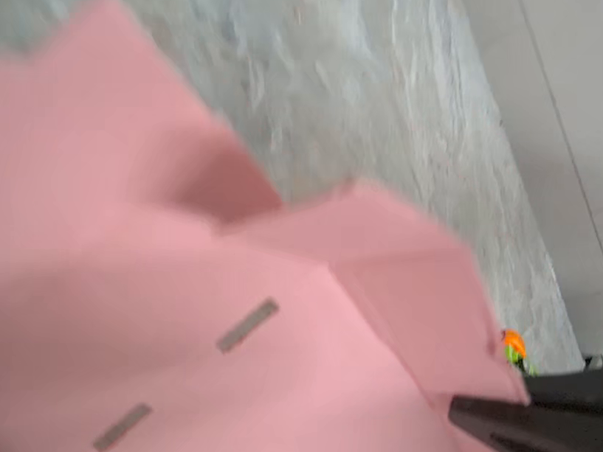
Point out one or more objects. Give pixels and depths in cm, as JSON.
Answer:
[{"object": "pink sheet", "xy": [246, 422], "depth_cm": 14.8}]

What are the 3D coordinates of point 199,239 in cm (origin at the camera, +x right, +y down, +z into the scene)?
(-2.4, 0.4, 11.5)

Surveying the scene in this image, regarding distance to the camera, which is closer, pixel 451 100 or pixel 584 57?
pixel 451 100

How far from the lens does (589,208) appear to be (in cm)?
63.0

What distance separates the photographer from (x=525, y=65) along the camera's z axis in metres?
0.650

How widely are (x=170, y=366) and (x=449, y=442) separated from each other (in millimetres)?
115

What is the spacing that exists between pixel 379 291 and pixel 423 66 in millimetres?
396

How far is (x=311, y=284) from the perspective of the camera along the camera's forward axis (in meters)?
0.132

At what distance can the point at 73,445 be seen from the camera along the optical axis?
0.439ft

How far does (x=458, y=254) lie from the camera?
114mm

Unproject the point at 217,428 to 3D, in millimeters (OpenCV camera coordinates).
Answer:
(-26, 59, 146)

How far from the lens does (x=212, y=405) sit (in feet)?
0.464

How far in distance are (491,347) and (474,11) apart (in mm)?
638

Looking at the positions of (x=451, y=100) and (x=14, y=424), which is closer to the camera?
(x=14, y=424)

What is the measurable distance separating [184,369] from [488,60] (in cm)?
65.4

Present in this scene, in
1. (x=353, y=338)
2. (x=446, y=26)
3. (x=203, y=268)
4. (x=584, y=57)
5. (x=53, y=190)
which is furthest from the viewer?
(x=584, y=57)

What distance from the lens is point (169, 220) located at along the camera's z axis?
0.111 meters

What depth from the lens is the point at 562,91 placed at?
0.629m
